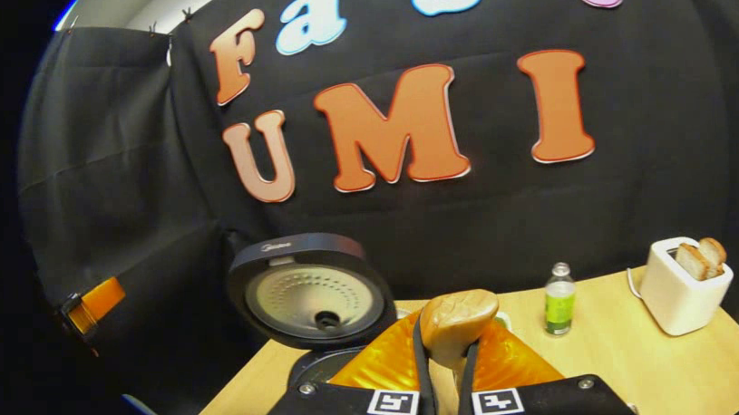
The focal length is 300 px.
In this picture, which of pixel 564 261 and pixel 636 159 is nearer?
pixel 636 159

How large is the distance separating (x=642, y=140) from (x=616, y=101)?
0.465 feet

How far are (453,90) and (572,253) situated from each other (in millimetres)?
592

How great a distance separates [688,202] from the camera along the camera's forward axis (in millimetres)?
442

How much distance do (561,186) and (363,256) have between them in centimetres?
55.1

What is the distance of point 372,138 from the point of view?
71.3 cm

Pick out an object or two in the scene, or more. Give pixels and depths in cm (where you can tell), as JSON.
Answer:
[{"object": "open lid", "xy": [312, 293], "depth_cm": 38.9}, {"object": "white toaster", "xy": [679, 290]}, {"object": "small green-labelled bottle", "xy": [558, 300], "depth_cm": 44.0}, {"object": "wooden spoon", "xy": [457, 316], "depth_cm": 10.6}, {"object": "wooden table", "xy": [675, 375]}]

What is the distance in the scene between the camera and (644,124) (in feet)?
1.463

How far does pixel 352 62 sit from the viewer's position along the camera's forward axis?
0.664 metres

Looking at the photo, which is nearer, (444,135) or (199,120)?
(444,135)

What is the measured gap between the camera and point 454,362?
0.357 feet

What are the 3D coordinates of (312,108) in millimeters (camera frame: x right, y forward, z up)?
(-168, 744, 299)

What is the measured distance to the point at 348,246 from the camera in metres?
0.351

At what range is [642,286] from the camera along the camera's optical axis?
1.415ft

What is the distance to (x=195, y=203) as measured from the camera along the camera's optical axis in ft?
3.303

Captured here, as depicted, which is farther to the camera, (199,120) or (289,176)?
(199,120)

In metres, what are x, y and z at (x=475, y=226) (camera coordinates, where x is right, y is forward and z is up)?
(0.272, 0.715, -0.061)

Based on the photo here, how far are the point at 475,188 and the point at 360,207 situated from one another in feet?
1.050
